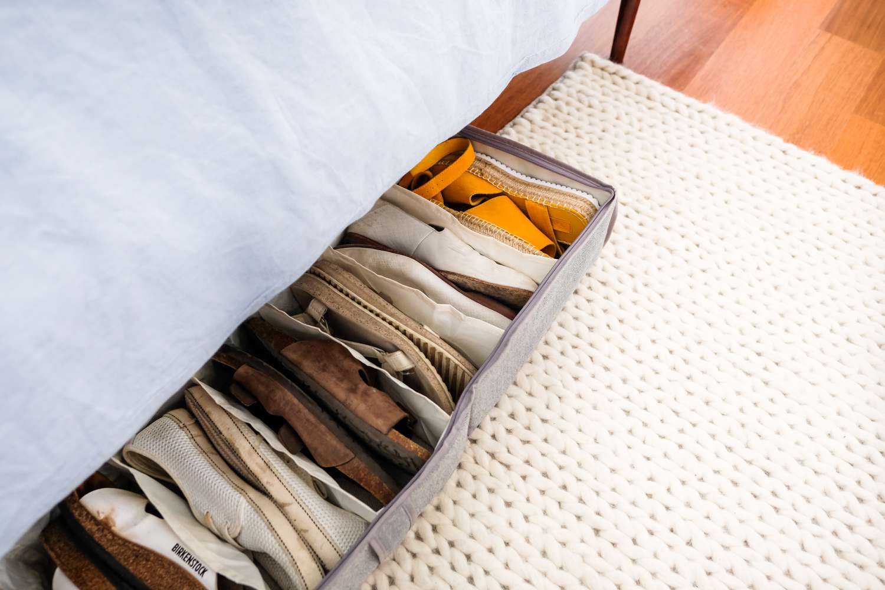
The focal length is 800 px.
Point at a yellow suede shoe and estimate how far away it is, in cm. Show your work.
Location: (500, 199)
Edge pixels: (415, 166), (582, 229)
Size in pixels = √((582 − 415)² + (229 − 166)²) = 178 px
True size ≈ 23.8 cm
Depth = focal length × true size ÷ size in pixels = 800 × 23.8 ÷ 178 = 107.0 cm
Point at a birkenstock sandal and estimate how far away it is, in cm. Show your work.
Location: (345, 393)
Edge pixels: (253, 317), (425, 461)
Size in pixels = √((425 − 253)² + (461 − 317)²) = 224 px
True size ≈ 23.8 cm
Depth = focal length × true size ÷ size in pixels = 800 × 23.8 ÷ 224 = 85.0 cm
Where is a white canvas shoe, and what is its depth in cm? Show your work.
Location: (277, 480)
Edge pixels: (187, 392), (350, 547)
Size in pixels = √((350 − 187)² + (547 − 392)²) = 225 px
True size ≈ 22.7 cm
Depth = focal length × true size ÷ size in pixels = 800 × 22.7 ÷ 225 = 80.7 cm
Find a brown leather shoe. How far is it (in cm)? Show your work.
Location: (306, 421)
Edge pixels: (219, 348), (395, 495)
Size in pixels = √((395 − 219)² + (495 − 348)²) = 229 px
True size ≈ 24.1 cm
Depth = focal length × true size ÷ size in pixels = 800 × 24.1 ÷ 229 = 84.2 cm
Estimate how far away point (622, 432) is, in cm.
100.0
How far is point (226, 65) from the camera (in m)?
0.677
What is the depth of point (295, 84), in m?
0.707
